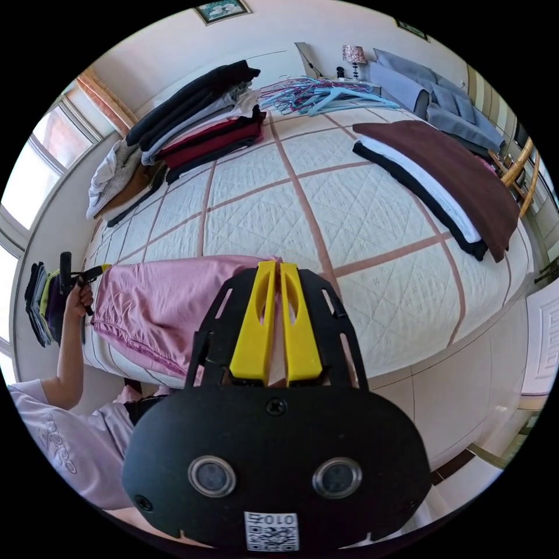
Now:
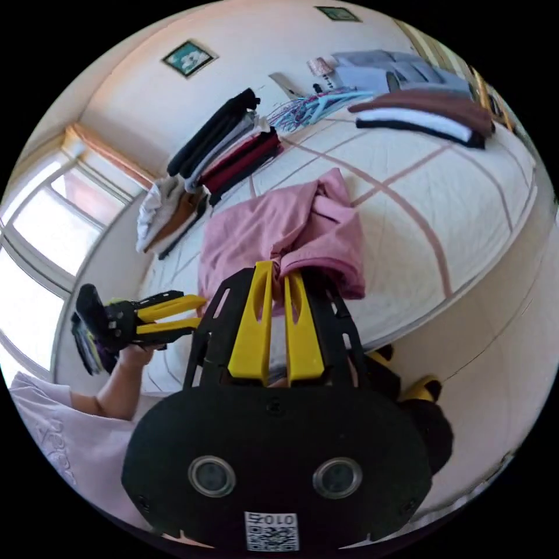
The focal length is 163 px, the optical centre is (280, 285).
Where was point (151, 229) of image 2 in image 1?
[102, 197]
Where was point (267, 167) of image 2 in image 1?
[236, 158]
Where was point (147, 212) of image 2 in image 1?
[98, 185]
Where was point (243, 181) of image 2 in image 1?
[205, 166]
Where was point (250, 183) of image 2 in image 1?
[210, 175]
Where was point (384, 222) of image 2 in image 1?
hidden
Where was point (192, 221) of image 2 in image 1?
[145, 194]
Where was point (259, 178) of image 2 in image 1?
[221, 173]
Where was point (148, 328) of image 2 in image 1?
moved
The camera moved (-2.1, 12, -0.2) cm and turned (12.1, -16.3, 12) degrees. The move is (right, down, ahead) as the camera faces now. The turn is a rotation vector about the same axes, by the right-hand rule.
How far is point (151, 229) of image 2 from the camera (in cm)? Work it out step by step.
Same point in image 1: (102, 197)
Lens distortion: too large to triangulate
Depth by eye ≈ 45.9 cm
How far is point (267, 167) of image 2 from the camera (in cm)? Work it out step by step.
Same point in image 1: (236, 158)
Lens distortion: too large to triangulate
Depth by eye ≈ 36.6 cm
